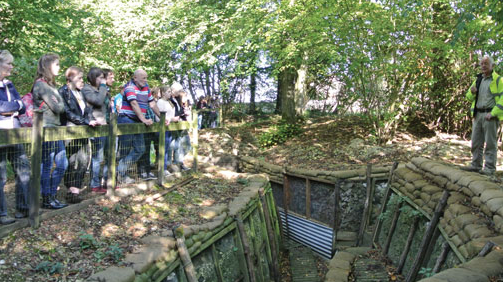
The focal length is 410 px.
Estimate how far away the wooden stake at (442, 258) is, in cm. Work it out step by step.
Opposite edges: (447, 242), (434, 273)
Physical size ≈ 41.0 cm
Size in the image = √((447 − 434)² + (273 − 242)²) = 34 px
Distance from the camera = focal length × physical size ÷ size in the image = 410 × 41.0 ÷ 34 = 494.4 cm
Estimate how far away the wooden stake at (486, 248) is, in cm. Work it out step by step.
Opposite edges: (492, 242), (480, 256)
Physical size ≈ 18.7 cm
Size in the image = √((492 − 480)² + (256 − 242)²) = 18 px
Distance from the camera = focal length × physical size ÷ size in the image = 410 × 18.7 ÷ 18 = 425.9 cm
